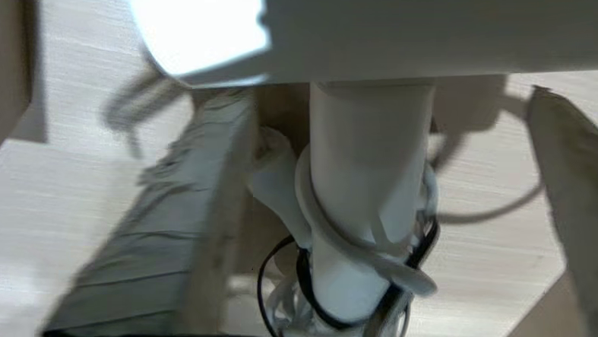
<question>How far off is the point at (384, 296) from whoever took this picture?
a. 48.0 centimetres b. 8.4 centimetres c. 15.0 centimetres d. 26.8 centimetres</question>
<answer>c.</answer>
<question>What's the camera depth reading for the point at (6, 262)?
a. 22.9 centimetres b. 46.2 centimetres c. 5.6 centimetres d. 11.3 centimetres</question>
<answer>a.</answer>
<question>How far back from the lens is the point at (479, 163)?
a. 19.9 centimetres b. 11.4 centimetres c. 6.5 centimetres d. 3.7 centimetres</question>
<answer>a.</answer>
<question>More than 30 centimetres between the camera and the point at (76, 145)?
a. No b. Yes</question>
<answer>a.</answer>
<question>Taking depth into account, what's the distance between the point at (6, 262) and the point at (134, 70)?
a. 11.4 centimetres b. 22.2 centimetres</question>
<answer>a.</answer>
